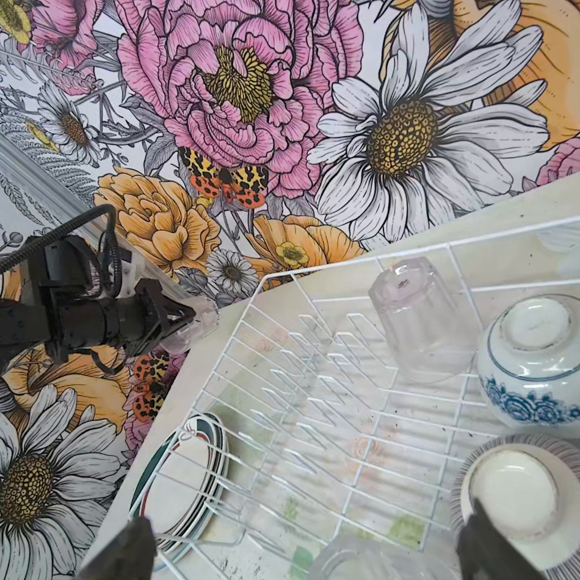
closer object to fingertips the grey-striped bowl at (537, 506) vs the blue-patterned bowl at (561, 365) ... the grey-striped bowl
